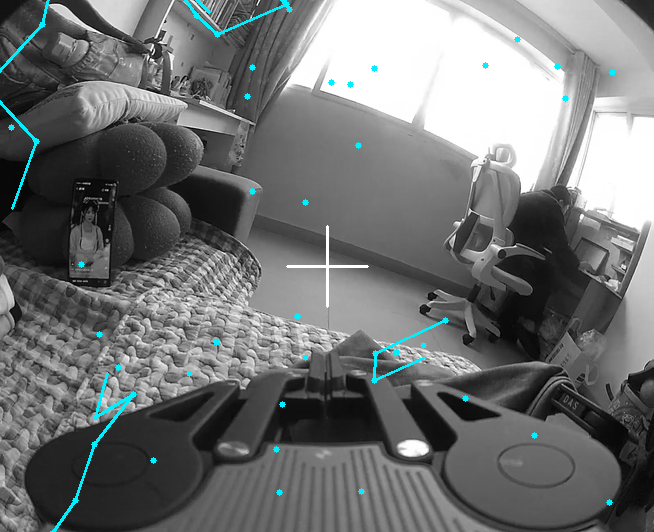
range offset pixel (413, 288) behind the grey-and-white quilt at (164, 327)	6 ft
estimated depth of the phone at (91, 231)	1 ft
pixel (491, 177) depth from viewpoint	4 ft
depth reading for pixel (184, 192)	2 ft
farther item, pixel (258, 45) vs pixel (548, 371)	pixel (258, 45)
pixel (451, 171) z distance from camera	7 ft
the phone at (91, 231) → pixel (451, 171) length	7 ft
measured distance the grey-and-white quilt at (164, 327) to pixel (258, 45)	7 ft
